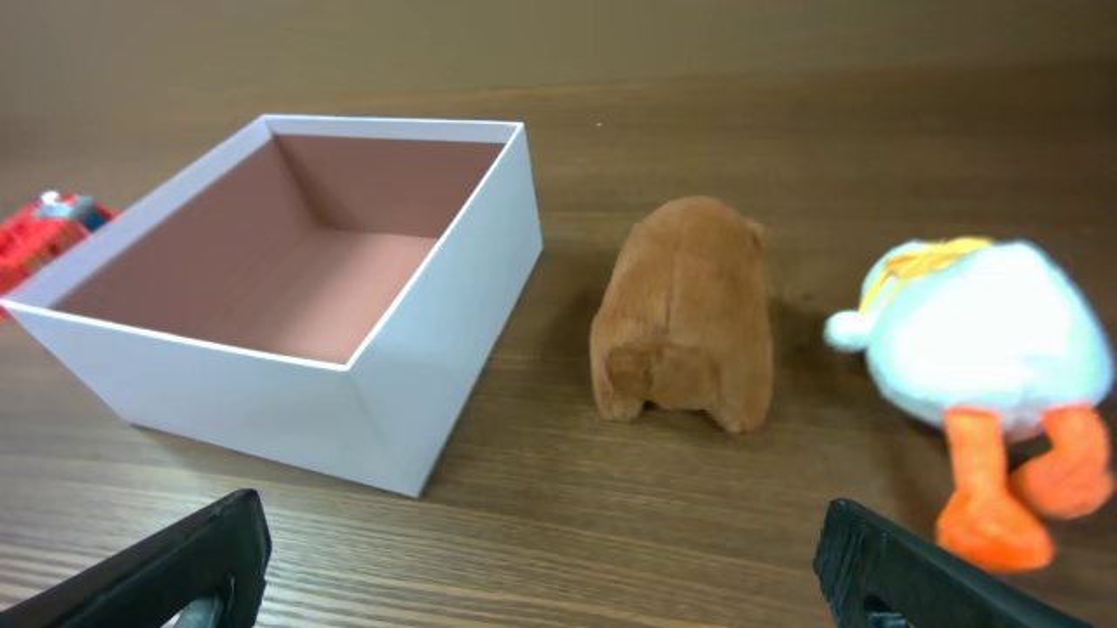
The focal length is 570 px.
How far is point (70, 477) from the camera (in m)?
0.292
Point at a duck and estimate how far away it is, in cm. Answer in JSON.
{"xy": [974, 330], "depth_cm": 21.1}
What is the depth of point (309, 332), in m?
0.351
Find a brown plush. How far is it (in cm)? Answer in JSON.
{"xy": [681, 334], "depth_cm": 22.8}
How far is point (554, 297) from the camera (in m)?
0.352
